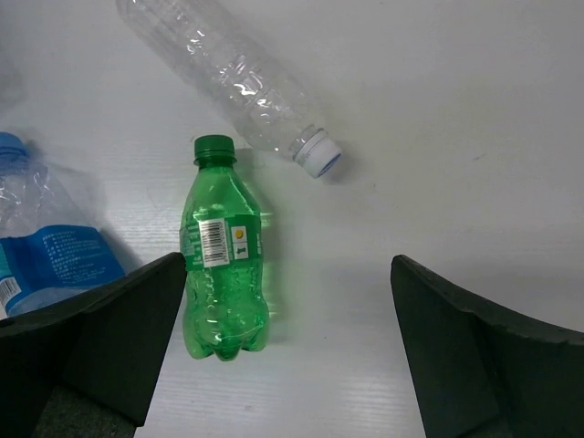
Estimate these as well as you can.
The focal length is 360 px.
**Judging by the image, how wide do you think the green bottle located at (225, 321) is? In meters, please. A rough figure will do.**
0.05 meters

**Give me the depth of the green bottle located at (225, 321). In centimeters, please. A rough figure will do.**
24 centimeters

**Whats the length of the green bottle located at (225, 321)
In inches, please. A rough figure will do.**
6 inches

